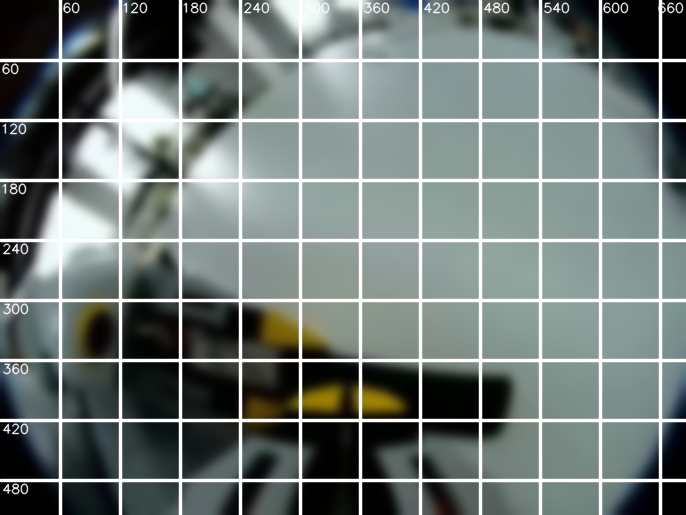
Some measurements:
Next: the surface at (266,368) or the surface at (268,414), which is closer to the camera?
the surface at (268,414)
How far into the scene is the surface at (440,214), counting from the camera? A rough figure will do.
15 centimetres
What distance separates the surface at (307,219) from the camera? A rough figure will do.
21 centimetres
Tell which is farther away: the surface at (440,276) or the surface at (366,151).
the surface at (366,151)
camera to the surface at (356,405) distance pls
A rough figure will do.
8 centimetres
